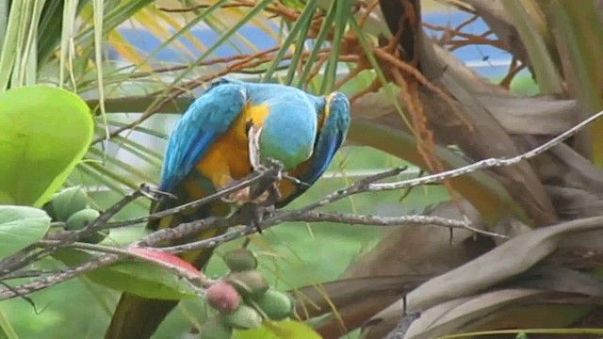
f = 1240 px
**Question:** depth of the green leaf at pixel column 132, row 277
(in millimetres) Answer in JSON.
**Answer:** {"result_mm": 1671}

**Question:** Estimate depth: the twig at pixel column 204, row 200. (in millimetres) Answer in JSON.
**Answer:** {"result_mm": 1470}

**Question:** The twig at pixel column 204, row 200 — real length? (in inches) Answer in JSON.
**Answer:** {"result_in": 8.9}

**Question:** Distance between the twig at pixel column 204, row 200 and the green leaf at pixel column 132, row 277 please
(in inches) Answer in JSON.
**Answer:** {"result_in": 10.1}

